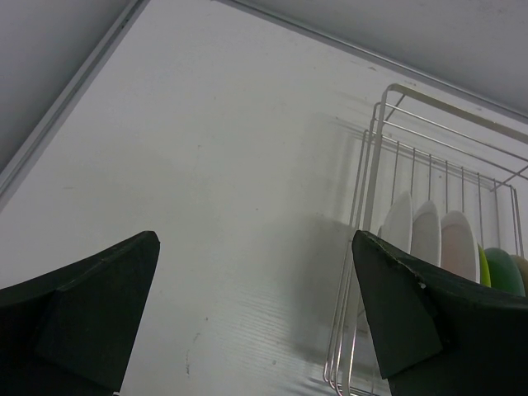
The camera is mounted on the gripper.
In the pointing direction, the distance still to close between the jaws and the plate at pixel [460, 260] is 5.8 cm.
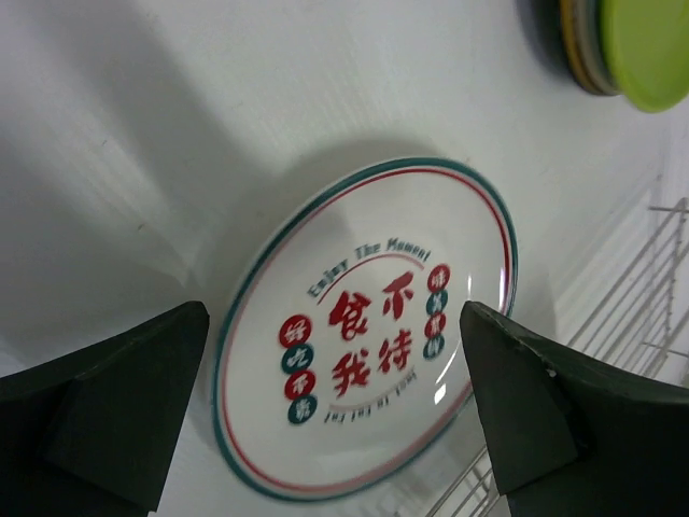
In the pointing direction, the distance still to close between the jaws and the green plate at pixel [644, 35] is 13.8 cm.
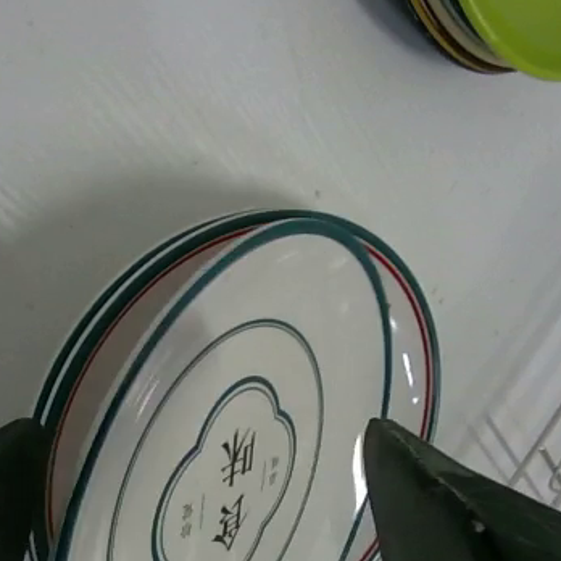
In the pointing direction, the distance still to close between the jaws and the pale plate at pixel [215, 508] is 1.8 cm.
